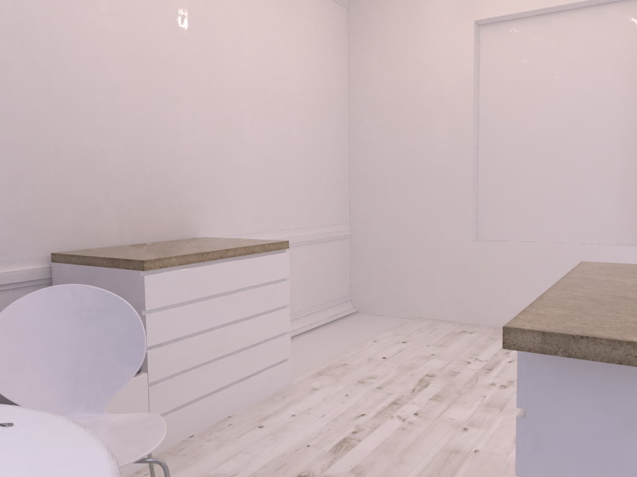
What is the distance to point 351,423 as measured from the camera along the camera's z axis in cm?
265

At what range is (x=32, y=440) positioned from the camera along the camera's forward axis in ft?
3.57

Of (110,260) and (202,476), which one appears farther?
(110,260)

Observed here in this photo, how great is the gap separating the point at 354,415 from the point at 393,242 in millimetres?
2413

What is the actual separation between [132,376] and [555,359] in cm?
120

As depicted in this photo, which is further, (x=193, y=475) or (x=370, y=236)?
(x=370, y=236)

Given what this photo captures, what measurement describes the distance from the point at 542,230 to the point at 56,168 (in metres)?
3.52

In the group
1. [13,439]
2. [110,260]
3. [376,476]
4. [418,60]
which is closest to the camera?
[13,439]

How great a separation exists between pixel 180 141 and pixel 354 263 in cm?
233

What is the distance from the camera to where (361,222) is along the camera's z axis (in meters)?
5.11

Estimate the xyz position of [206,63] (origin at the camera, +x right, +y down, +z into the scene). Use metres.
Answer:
(-0.71, -1.12, 3.52)

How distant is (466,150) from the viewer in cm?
454

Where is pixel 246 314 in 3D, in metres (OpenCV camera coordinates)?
(-0.37, 0.39, 2.85)

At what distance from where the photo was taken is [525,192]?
4448 millimetres

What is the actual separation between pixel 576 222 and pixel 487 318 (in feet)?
3.39

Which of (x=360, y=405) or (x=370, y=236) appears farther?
(x=370, y=236)

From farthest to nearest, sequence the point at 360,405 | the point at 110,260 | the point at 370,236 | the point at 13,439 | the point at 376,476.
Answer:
1. the point at 370,236
2. the point at 360,405
3. the point at 110,260
4. the point at 376,476
5. the point at 13,439

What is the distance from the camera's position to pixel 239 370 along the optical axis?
282cm

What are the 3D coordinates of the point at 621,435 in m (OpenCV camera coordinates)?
(0.61, 0.40, 1.11)

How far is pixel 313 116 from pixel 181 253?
2395 mm

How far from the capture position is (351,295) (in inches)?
206

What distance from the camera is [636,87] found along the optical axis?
399 centimetres

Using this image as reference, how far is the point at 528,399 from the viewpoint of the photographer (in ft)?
3.94
